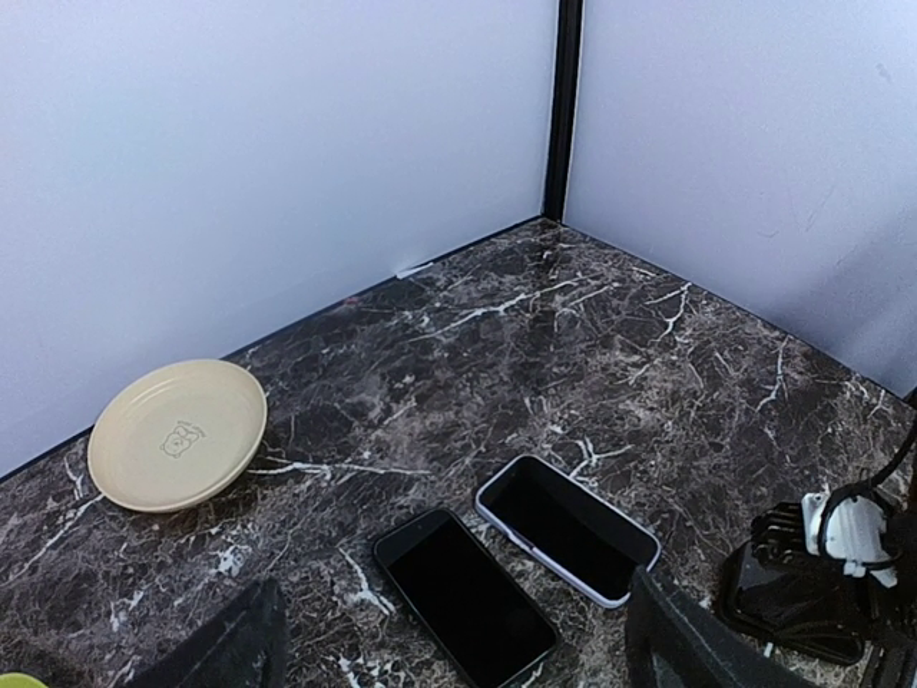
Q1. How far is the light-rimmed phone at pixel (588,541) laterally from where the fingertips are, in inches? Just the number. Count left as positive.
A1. -4.2

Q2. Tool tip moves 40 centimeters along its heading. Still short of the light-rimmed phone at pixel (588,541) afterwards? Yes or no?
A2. no

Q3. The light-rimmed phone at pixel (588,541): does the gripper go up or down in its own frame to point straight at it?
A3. down

